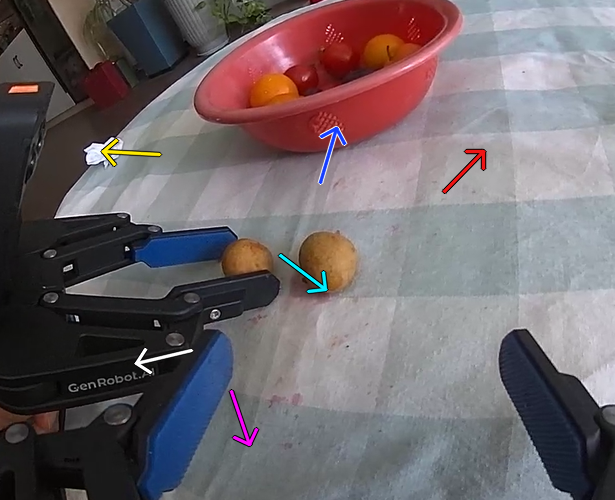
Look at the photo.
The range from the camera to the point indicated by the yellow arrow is 41.1 cm.
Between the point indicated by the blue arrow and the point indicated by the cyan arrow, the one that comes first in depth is the point indicated by the cyan arrow.
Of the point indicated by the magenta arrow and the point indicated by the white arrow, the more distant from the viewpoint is the point indicated by the magenta arrow.
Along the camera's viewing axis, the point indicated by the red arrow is 20.1 cm out.
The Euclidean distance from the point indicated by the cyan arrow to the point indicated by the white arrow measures 8.9 cm.
